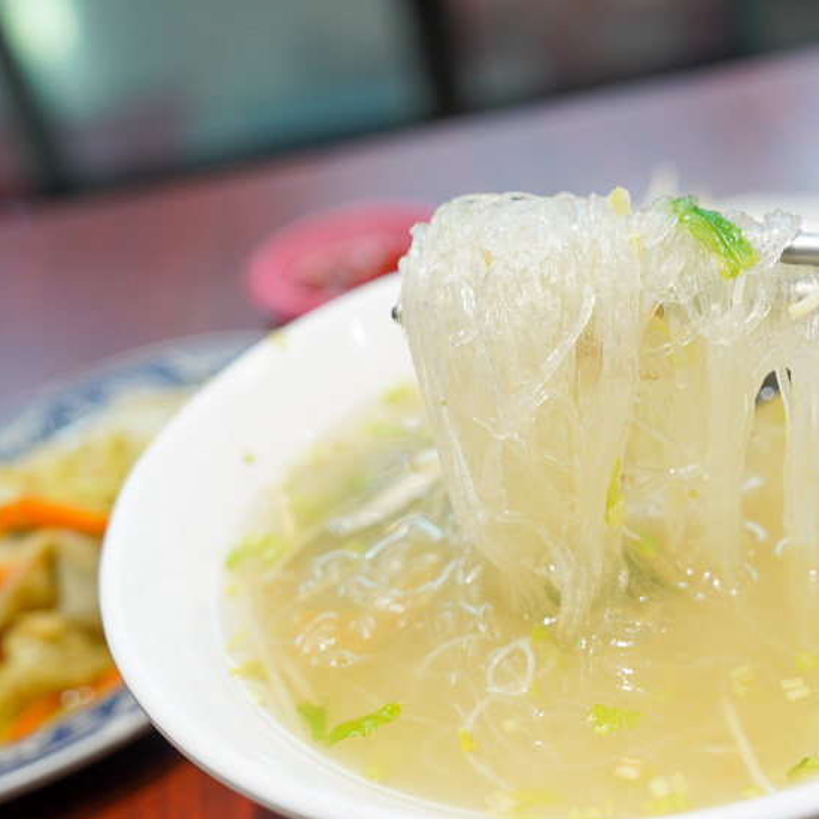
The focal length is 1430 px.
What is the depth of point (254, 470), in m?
0.326
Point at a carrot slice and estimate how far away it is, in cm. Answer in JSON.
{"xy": [46, 516], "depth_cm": 38.0}
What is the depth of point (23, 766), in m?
0.311
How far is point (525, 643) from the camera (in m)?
0.286
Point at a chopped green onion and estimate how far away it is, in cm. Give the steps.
Pixel: (345, 727)
Opposite edges: (306, 724), (397, 716)
Span in the image = sqrt((397 - 306)^2 + (724 - 716)^2) = 91 px
True span: about 1.7 cm
Depth = focal length * true span / span in the image = 1430 * 1.7 / 91 = 26.7 cm
